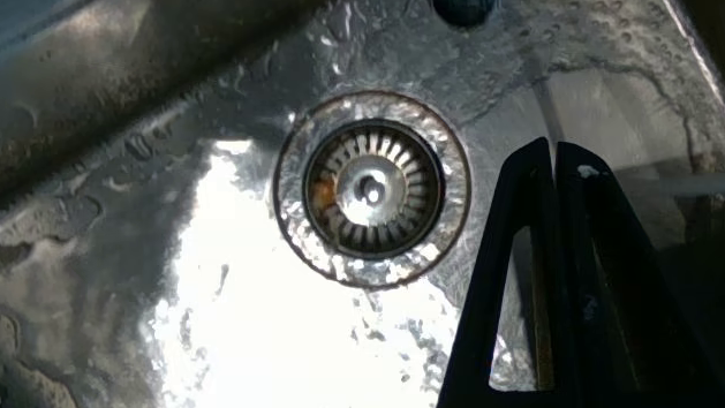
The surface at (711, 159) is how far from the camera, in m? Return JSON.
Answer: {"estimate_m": 0.47}
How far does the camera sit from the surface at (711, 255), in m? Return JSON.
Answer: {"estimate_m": 0.48}
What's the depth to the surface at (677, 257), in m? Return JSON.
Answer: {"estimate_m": 0.48}
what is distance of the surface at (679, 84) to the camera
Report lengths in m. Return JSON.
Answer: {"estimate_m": 0.47}
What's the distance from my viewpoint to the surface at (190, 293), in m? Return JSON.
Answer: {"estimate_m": 0.44}
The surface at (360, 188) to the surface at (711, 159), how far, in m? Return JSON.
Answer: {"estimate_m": 0.24}
